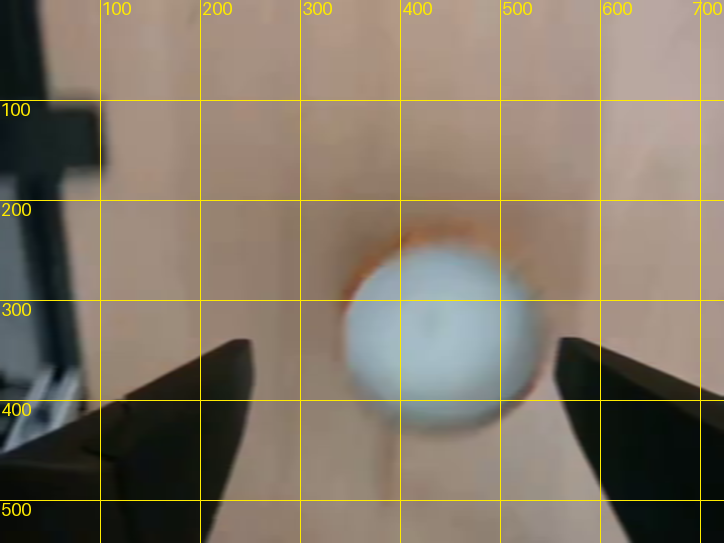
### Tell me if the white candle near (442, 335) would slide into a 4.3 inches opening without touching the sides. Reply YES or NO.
YES

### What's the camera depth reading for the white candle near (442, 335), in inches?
5.7

